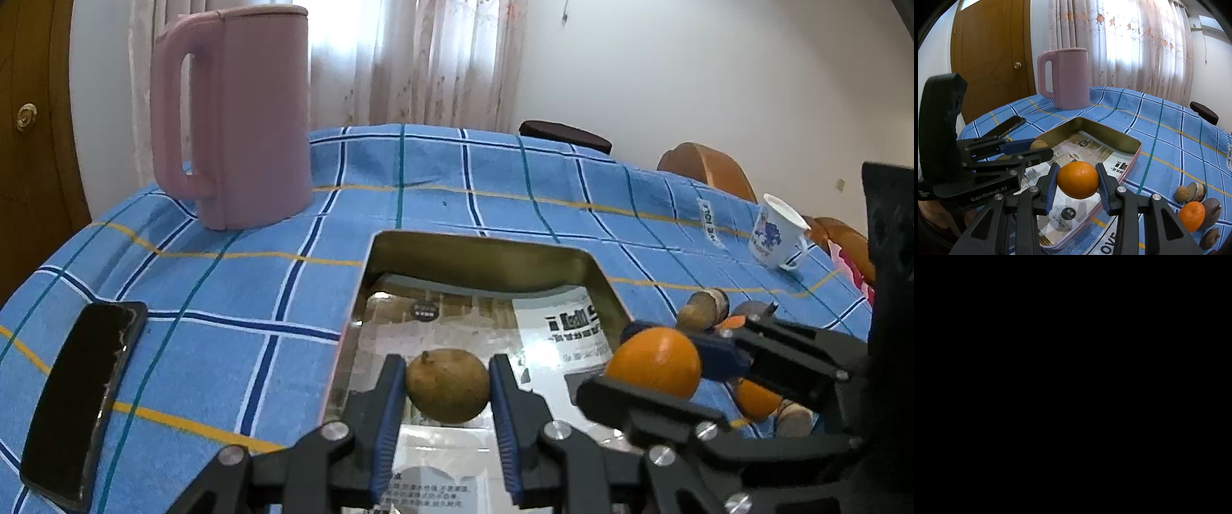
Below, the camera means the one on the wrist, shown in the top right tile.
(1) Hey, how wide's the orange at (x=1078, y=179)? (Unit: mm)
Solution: About 37 millimeters.
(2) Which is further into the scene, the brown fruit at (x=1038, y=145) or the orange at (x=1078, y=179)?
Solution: The brown fruit.
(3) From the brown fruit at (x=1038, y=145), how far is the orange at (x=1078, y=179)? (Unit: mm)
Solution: About 82 millimeters.
